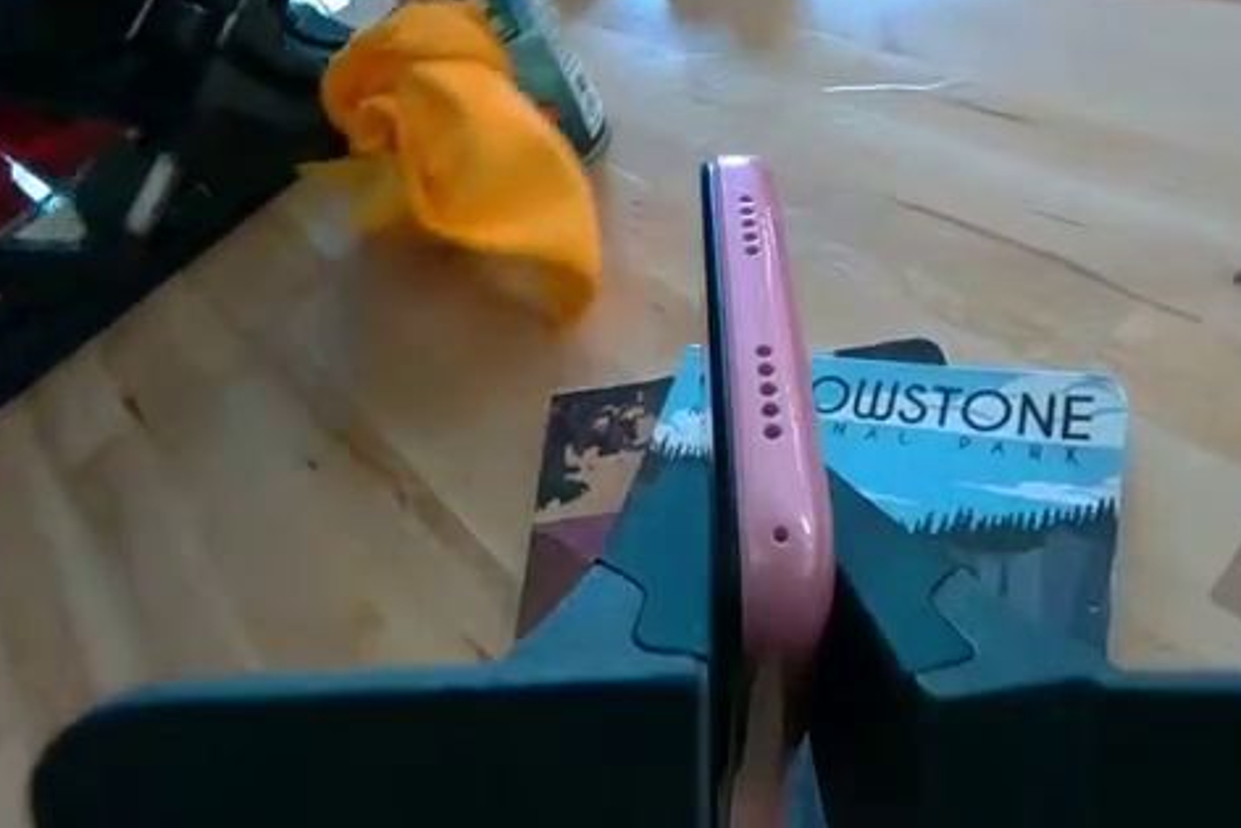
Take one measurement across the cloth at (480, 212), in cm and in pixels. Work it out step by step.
Actual size ≈ 14.2 cm
Opposite edges: (362, 29), (548, 316)
Apparent size = √((548 − 362)² + (316 − 29)²) = 342 px
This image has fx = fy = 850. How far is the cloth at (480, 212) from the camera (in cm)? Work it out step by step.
Depth = focal length × actual size ÷ apparent size = 850 × 14.2 ÷ 342 = 35.3 cm
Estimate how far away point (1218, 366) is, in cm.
27.4
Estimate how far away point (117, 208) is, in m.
0.324
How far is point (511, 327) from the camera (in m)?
0.389
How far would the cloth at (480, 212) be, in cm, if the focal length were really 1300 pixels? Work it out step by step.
Depth = focal length × actual size ÷ apparent size = 1300 × 14.2 ÷ 342 = 54.0 cm
